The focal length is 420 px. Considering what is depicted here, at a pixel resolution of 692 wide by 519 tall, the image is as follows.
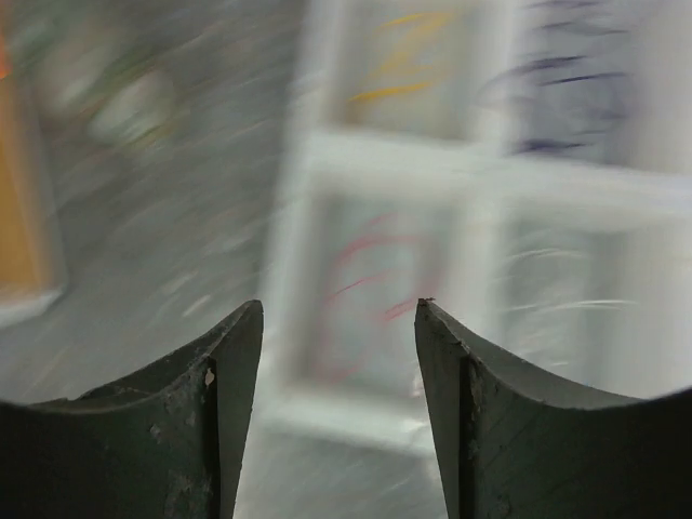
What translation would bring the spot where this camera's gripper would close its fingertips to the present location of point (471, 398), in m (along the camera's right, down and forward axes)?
(0.029, 0.010, -0.062)

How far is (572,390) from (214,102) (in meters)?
0.350

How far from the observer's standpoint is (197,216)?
340 millimetres

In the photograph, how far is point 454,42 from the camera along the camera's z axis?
1.097 feet

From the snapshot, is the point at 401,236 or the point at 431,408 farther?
the point at 401,236

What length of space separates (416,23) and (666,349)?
0.950 feet

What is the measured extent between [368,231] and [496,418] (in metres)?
0.256

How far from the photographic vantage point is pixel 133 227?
0.344 metres

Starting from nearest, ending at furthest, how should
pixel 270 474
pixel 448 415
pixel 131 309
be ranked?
pixel 448 415, pixel 270 474, pixel 131 309

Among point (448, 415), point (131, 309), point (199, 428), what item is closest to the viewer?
point (199, 428)

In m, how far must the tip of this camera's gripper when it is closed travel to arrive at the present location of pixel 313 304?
0.174

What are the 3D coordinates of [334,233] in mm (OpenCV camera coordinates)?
(-7, -21, 326)

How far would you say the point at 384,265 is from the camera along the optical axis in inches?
12.65

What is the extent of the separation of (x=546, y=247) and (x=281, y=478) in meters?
0.261

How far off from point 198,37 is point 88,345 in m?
0.272

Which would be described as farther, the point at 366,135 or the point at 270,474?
the point at 270,474

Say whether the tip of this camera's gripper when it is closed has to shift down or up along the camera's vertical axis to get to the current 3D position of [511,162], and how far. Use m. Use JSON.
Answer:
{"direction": "up", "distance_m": 0.075}

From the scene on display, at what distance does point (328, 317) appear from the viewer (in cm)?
32.1

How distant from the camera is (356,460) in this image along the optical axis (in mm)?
311

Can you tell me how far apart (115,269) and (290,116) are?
189 millimetres

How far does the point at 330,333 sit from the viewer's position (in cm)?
31.9

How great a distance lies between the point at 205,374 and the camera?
0.088 metres

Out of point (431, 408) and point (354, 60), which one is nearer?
point (431, 408)

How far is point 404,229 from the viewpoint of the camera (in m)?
0.322

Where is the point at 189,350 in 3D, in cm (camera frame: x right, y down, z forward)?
(-3.7, 2.2, 10.1)

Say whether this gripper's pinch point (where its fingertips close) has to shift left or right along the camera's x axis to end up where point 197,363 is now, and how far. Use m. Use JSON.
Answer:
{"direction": "left", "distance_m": 0.030}

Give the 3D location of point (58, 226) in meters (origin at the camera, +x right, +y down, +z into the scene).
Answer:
(-0.238, -0.028, 0.349)
